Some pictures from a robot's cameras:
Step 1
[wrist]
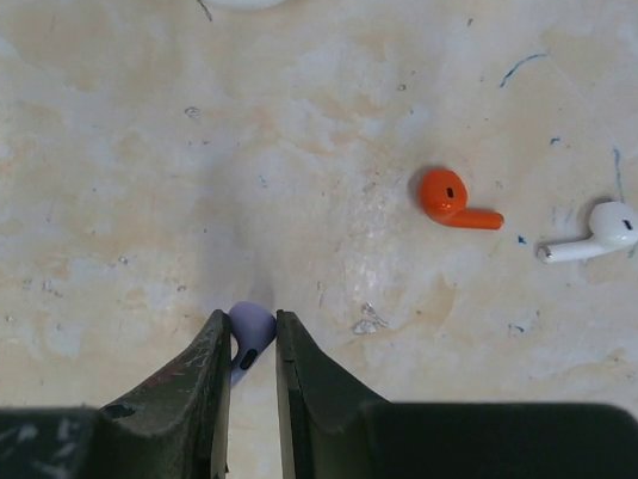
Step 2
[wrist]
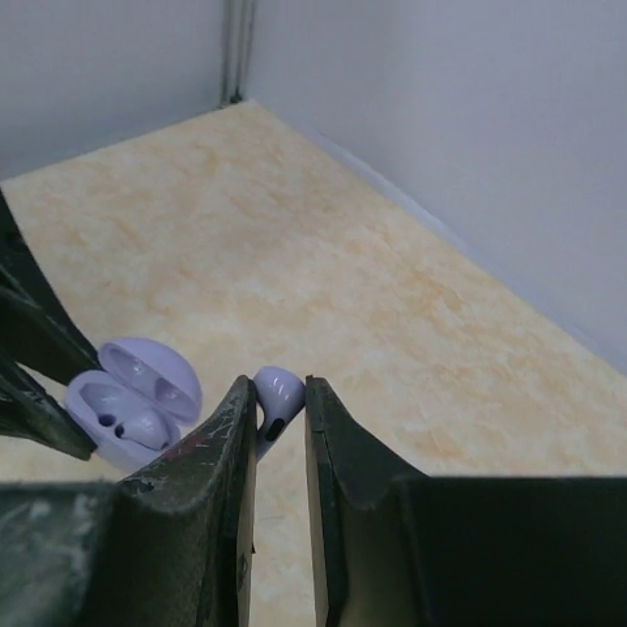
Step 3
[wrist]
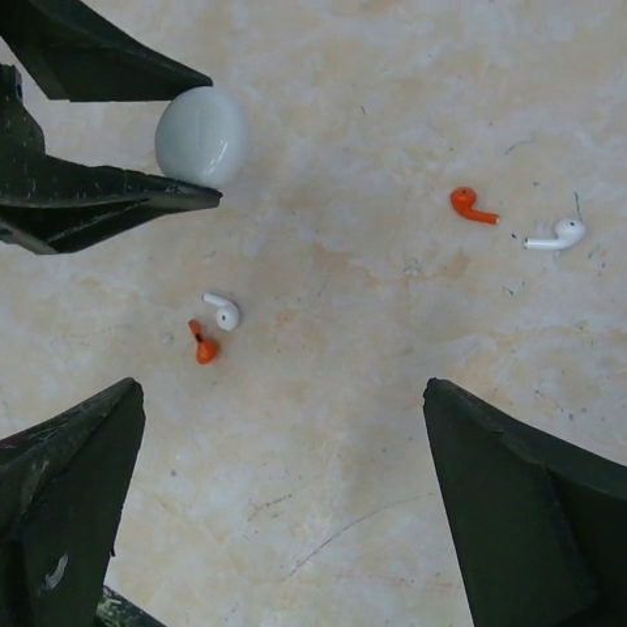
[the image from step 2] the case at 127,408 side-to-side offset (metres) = left 0.061
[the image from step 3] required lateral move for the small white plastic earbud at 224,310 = left
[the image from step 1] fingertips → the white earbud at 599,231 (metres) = 0.121
